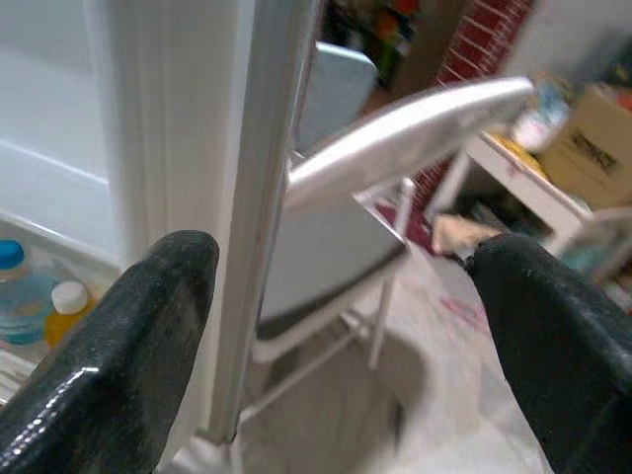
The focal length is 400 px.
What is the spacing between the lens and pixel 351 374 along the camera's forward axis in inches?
36.72

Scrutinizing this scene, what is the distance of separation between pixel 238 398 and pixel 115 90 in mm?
401

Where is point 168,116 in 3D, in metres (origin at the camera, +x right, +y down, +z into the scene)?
(-0.077, -0.061, 0.209)

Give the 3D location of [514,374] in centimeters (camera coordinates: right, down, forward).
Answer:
(4.2, 3.0, 8.3)

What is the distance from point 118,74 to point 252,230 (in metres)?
0.155

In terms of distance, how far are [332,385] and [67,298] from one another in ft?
2.143

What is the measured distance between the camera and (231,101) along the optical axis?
0.242 meters

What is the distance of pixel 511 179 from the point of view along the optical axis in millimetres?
1157

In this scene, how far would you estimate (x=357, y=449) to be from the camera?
82.4 centimetres

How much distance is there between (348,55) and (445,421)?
815 mm

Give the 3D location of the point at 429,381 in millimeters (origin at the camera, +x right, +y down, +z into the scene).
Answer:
(273, 360, 964)

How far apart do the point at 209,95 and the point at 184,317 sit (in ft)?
0.597

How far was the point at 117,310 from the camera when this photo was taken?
63 mm

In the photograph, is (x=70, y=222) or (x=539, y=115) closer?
(x=70, y=222)

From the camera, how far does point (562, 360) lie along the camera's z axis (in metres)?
0.068

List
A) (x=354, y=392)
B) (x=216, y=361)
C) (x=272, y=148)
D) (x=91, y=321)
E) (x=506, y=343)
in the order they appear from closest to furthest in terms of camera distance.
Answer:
(x=91, y=321) → (x=506, y=343) → (x=272, y=148) → (x=216, y=361) → (x=354, y=392)

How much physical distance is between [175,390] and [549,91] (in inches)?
58.29

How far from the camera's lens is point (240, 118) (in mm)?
249

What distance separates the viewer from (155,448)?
0.071 meters

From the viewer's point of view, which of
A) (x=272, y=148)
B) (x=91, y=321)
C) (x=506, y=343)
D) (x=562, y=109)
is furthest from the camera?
(x=562, y=109)

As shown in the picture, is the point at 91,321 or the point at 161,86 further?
the point at 161,86

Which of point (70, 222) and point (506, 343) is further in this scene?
point (70, 222)

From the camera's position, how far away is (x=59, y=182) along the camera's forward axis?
1.003 ft
